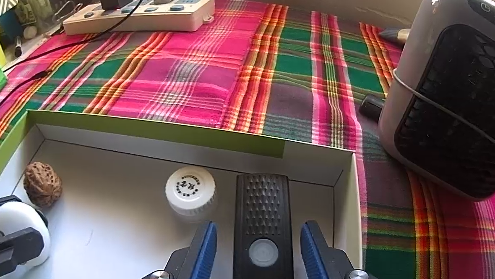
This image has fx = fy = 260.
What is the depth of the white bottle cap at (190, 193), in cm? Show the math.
Real size ≈ 2.6 cm
Edges: (165, 193), (215, 193)
Size in pixels = 215 − 165 = 50 px
Depth = focal length × real size ÷ size in pixels = 260 × 2.6 ÷ 50 = 13.5 cm
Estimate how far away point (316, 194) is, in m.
0.151
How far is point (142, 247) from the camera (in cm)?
12.8
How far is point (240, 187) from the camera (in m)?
0.129
